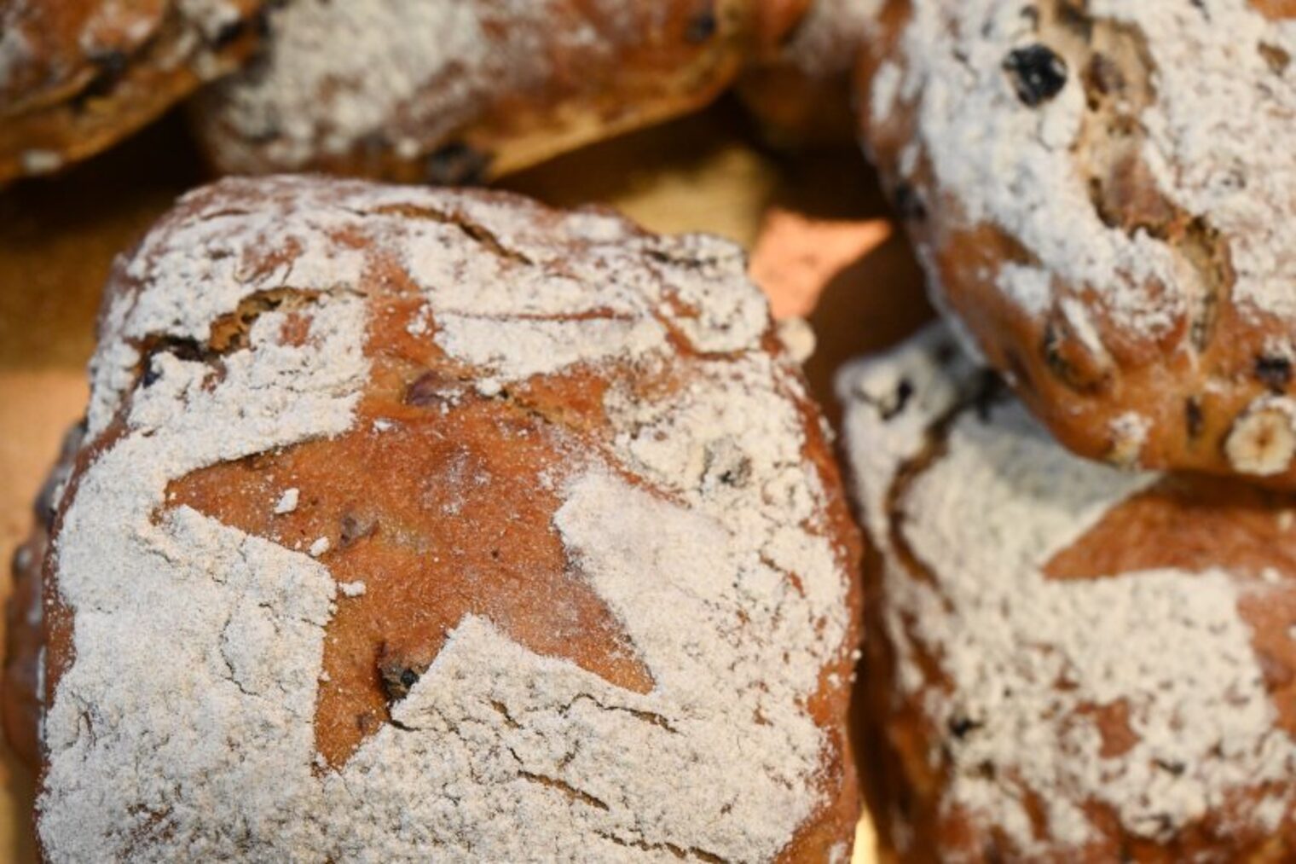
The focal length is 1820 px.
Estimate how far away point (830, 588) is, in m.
0.33
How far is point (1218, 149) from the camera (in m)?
0.34
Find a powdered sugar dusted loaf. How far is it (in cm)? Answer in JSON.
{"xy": [446, 547], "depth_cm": 30.5}
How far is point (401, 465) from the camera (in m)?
0.31
